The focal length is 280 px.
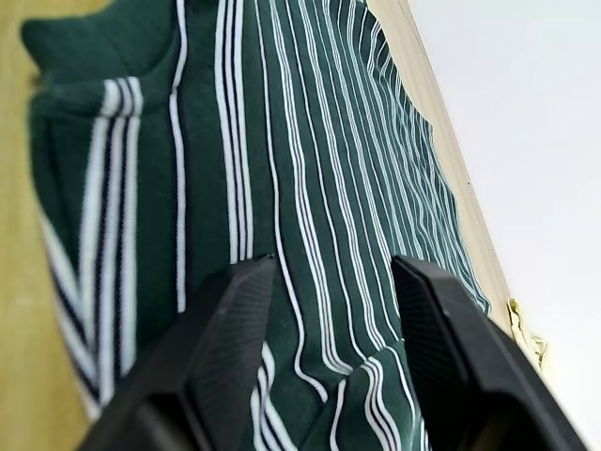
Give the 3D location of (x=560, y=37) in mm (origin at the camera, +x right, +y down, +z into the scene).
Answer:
(495, -394, 534)

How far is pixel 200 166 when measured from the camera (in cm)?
9.7

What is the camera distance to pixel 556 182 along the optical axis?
1.908 ft

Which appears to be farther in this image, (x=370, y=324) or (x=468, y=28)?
(x=468, y=28)

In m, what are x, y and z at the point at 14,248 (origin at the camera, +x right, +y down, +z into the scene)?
(-0.070, 0.002, 0.068)

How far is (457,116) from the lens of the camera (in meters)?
0.659

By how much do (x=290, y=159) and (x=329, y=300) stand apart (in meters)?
0.072

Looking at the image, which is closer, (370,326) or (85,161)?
(85,161)

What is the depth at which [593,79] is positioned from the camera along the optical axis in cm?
52.2

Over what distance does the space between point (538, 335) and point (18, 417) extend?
82.3cm

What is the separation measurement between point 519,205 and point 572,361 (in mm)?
342

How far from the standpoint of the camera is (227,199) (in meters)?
0.104

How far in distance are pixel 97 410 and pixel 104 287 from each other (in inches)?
1.13

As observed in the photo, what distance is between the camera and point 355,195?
0.191m

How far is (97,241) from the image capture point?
0.242 ft

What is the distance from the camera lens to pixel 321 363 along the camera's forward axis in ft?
0.404

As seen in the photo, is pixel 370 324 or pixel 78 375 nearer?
pixel 78 375

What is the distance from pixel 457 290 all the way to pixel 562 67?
0.751 metres

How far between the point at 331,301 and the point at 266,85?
0.111 m

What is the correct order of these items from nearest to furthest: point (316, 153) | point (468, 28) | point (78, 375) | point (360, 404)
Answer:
point (78, 375), point (360, 404), point (316, 153), point (468, 28)

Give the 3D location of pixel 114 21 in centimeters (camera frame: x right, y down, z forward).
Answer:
(-5.9, -6.8, 8.7)

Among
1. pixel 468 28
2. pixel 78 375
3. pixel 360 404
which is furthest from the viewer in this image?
pixel 468 28

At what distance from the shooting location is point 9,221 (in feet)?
0.223
